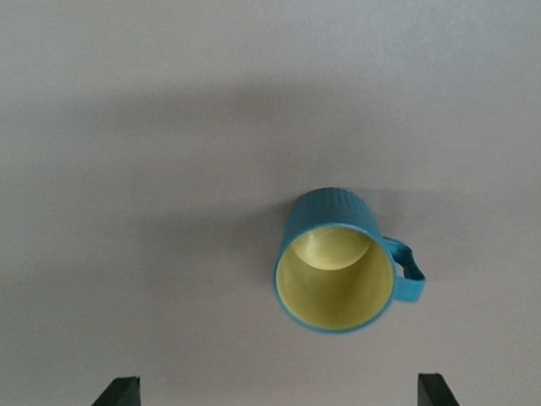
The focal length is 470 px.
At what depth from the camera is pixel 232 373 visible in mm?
445

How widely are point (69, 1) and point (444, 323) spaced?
0.401m

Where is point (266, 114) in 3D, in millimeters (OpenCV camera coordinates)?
(-2, -69, 371)

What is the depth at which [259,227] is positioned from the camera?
1.310 ft

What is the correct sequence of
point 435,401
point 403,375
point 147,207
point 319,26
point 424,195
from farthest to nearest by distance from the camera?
point 403,375
point 147,207
point 424,195
point 319,26
point 435,401

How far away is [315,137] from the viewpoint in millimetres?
372

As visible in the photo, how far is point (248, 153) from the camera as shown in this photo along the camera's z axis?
38.1 centimetres

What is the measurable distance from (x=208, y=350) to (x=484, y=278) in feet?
0.845

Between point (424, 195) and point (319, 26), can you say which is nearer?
point (319, 26)

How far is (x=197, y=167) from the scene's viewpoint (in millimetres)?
389

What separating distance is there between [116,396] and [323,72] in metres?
0.281

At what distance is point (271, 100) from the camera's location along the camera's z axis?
1.204ft

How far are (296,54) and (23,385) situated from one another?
0.404 m

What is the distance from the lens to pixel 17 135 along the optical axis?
1.297 ft

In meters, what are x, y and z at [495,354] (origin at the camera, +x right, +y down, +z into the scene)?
(0.207, 0.140, 0.414)

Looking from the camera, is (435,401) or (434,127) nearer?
(435,401)

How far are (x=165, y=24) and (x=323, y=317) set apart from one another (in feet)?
0.805

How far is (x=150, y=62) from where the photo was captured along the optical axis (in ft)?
1.207

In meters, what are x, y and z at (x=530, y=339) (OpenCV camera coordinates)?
(0.237, 0.125, 0.406)

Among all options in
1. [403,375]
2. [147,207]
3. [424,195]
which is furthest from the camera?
[403,375]

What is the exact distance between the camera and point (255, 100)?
0.368m

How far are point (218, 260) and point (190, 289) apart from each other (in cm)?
3.9

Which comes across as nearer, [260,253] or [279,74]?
[279,74]
